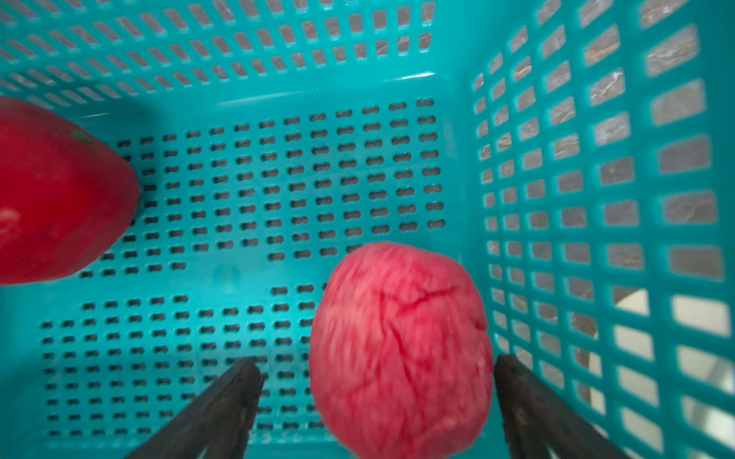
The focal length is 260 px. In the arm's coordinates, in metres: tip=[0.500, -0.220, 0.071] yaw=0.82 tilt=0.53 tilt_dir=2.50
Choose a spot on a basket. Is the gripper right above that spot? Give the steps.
Basket: at (514, 136)
Where the gripper would land: (370, 372)
Gap right in the picture ≈ 0.057 m
Gap up in the picture ≈ 0.084 m
Picture right, in the arm's axes = (cos(yaw), sin(yaw)) = (cos(0.82), sin(0.82)) = (0.682, 0.731)
Picture up, in the arm's axes = (-sin(yaw), cos(yaw)) = (-0.731, 0.682)
Move = gap right * picture right + gap up * picture up = 0.057 * (0.682, 0.731) + 0.084 * (-0.731, 0.682) = (-0.023, 0.099) m
Target = tip + move = (0.500, -0.220) + (-0.023, 0.099) = (0.477, -0.121) m
Length of the move = sqrt((-0.023)^2 + 0.099^2) = 0.102 m
Lined up (within 0.02 m)? 0.102 >= 0.02, so no
